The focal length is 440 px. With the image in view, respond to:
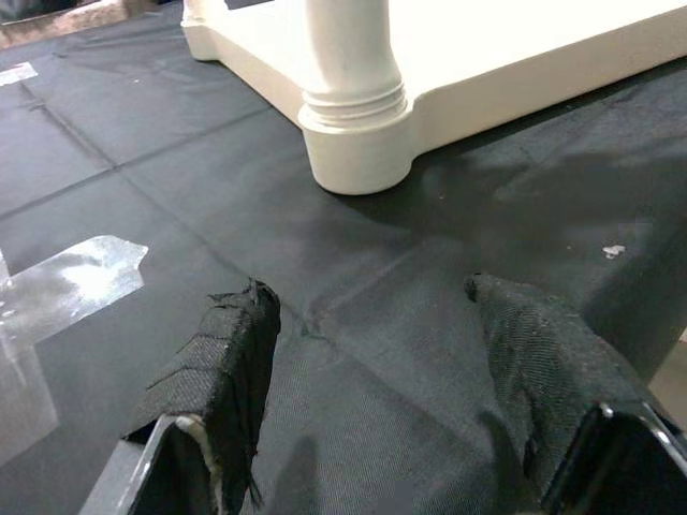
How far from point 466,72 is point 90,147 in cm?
25.7

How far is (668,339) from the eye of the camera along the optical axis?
0.154m

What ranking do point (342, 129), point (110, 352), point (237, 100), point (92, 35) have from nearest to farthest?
point (110, 352) → point (342, 129) → point (237, 100) → point (92, 35)

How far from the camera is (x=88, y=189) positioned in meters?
0.261

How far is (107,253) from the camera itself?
0.208 m

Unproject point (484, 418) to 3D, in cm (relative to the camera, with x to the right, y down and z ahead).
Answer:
(4.0, 4.7, 12.5)

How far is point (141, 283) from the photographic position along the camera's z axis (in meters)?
0.189

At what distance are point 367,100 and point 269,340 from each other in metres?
0.129

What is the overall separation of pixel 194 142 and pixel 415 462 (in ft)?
0.822

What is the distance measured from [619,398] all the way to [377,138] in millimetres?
159

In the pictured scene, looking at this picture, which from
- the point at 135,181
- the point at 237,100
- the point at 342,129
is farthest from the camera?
the point at 237,100

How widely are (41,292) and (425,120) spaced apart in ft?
0.652

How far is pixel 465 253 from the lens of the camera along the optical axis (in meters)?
0.176

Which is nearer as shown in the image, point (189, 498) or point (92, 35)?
point (189, 498)

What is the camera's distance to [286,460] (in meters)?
0.124

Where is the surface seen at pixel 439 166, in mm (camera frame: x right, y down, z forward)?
(49, -47, 229)

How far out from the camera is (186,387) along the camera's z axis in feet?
0.218

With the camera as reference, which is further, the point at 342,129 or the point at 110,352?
the point at 342,129

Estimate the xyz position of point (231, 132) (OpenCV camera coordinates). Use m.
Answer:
(-0.079, -0.085, 0.298)

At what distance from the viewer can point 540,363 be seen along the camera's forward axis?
74 millimetres

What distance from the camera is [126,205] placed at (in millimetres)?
241

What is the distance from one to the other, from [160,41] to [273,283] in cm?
49.4
